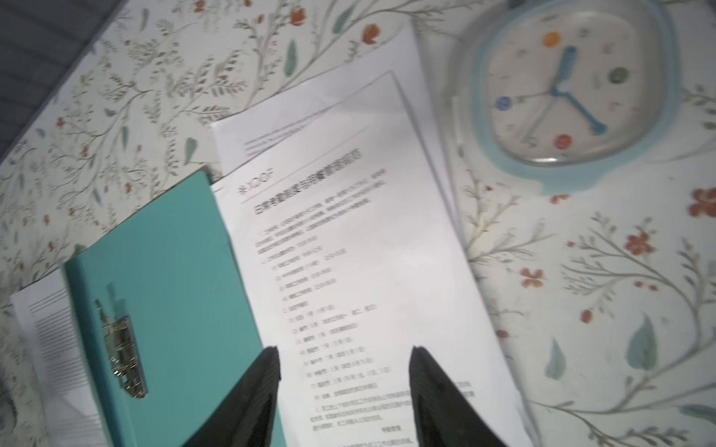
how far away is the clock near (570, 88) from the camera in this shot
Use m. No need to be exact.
Approximately 0.13 m.
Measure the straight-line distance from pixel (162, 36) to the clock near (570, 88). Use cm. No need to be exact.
Straight line: 39 cm.
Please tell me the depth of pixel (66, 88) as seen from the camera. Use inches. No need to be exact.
That's 14 in.
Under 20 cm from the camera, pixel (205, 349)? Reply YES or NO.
NO
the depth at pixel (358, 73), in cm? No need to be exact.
Pixel (358, 73) sits about 21 cm away.
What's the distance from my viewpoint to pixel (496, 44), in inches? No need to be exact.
The depth is 5 in.
